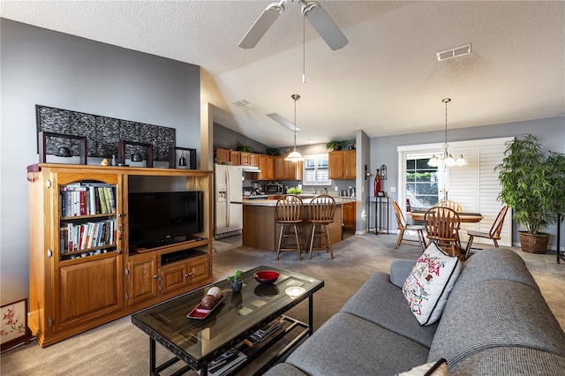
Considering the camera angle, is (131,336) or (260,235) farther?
(260,235)

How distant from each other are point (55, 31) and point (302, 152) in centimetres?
594

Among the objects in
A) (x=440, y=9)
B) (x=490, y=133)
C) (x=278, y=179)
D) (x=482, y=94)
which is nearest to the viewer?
(x=440, y=9)

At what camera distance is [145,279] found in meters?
2.52

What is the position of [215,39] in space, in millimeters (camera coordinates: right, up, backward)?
(-768, 1714, -2918)

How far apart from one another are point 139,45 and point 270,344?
3282 mm

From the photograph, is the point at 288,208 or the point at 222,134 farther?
the point at 222,134

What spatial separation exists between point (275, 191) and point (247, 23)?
536 centimetres

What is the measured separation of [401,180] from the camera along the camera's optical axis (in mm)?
6082

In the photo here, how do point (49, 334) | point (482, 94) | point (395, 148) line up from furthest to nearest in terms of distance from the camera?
point (395, 148) > point (482, 94) > point (49, 334)

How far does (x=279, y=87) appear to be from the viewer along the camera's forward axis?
4273 mm

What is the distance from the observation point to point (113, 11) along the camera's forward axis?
7.62ft

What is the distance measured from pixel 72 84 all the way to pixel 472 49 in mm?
4543

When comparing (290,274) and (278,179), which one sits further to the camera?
(278,179)

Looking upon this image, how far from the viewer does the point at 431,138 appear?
18.7ft

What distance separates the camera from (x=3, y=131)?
7.09 feet

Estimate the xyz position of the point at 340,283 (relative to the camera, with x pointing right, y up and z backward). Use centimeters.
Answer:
(71, -118, -312)

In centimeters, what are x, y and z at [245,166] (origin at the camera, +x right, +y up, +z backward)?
(-95, 56, -657)

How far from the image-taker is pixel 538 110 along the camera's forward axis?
4.42 meters

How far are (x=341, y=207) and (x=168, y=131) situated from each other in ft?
11.9

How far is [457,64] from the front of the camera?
3441 mm

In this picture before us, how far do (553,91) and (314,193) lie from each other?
5.03 m

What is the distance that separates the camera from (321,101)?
15.7ft
